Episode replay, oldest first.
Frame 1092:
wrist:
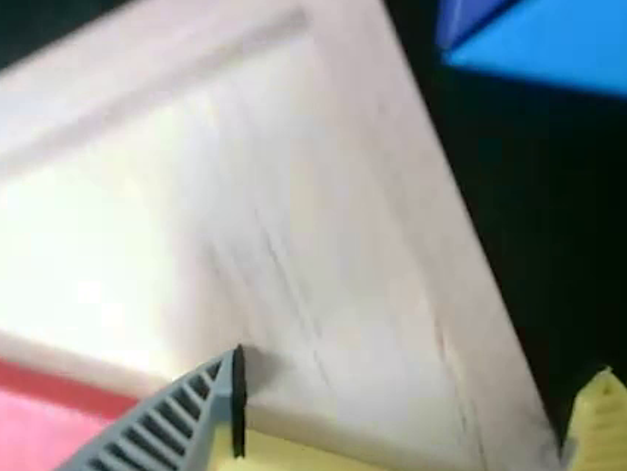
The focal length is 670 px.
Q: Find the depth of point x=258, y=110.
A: 0.106 m
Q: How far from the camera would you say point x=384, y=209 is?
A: 0.113 m
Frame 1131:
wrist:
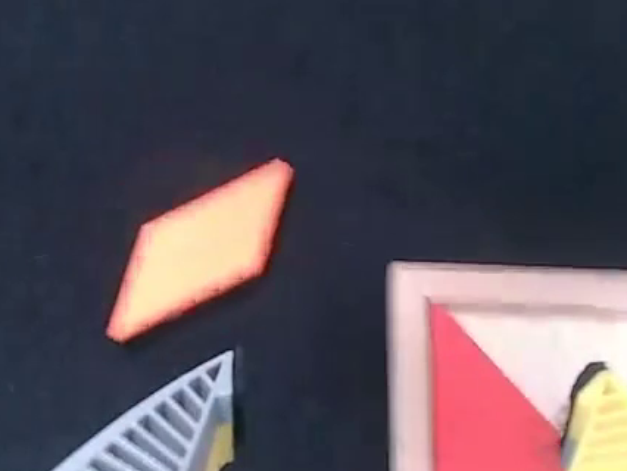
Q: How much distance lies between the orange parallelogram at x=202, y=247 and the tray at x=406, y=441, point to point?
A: 0.086 m
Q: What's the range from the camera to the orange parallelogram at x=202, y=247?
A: 0.208 m
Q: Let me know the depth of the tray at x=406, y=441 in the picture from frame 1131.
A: 0.202 m
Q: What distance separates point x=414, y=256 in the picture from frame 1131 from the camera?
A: 0.219 m
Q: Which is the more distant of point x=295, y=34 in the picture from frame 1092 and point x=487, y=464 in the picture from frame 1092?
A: Point x=487, y=464 in the picture from frame 1092
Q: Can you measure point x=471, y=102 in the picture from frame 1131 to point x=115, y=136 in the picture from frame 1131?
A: 0.120 m
